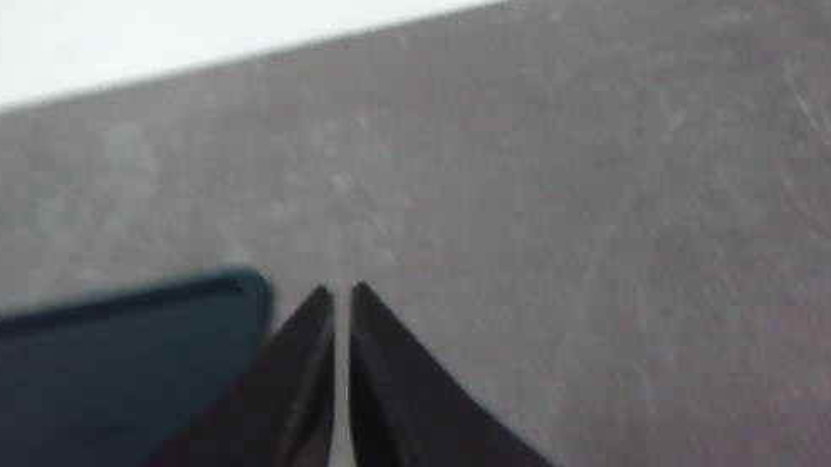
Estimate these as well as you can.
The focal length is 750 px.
Tell me how far the end effector's fingertips are from the dark tray near (5, 400). Report lengths in cm. Number only.

32.0

